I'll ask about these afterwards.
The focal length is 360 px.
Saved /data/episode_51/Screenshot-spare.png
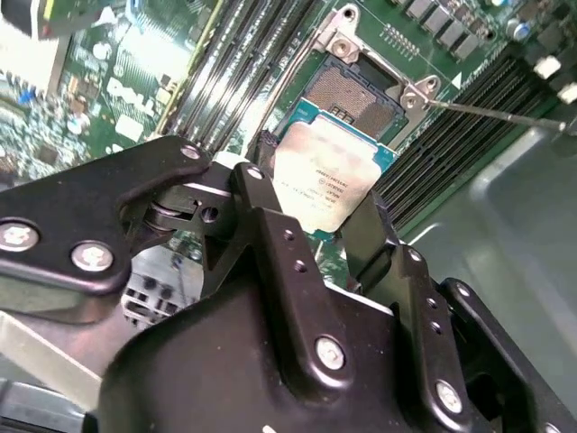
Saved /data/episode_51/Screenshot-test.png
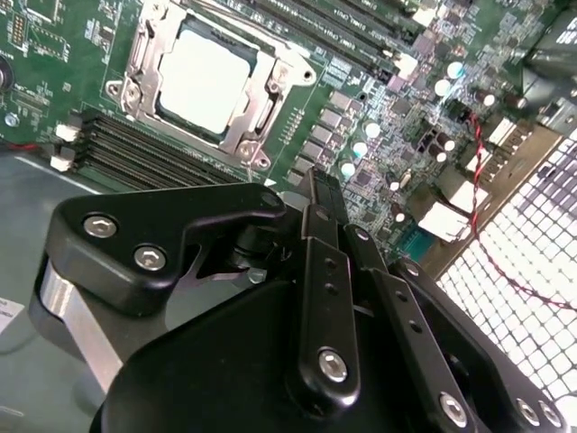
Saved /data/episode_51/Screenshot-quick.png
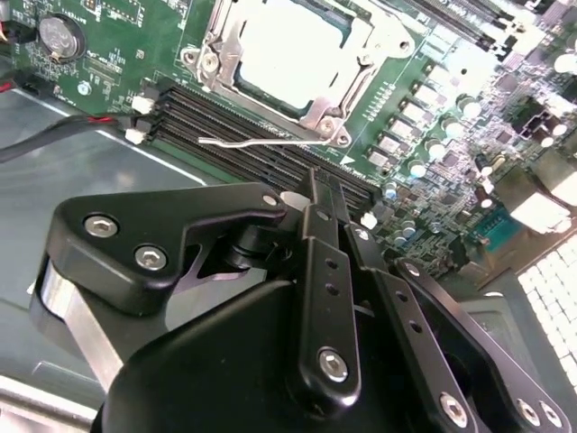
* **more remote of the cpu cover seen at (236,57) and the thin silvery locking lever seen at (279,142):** The thin silvery locking lever.
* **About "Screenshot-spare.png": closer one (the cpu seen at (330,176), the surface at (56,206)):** The surface at (56,206).
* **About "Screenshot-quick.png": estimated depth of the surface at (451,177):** 8.1in.
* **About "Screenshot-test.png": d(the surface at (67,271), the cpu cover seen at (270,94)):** 5.9in.
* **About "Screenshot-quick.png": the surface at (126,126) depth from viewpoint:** 7.7in.
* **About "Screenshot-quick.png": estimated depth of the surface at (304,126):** 7.8in.
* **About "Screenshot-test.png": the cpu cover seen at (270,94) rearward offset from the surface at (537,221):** 1.5in.
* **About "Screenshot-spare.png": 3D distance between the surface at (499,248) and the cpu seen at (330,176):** 4.2in.
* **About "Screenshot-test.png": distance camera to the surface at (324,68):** 7.4in.
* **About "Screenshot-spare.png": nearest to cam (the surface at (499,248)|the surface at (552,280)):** The surface at (552,280).
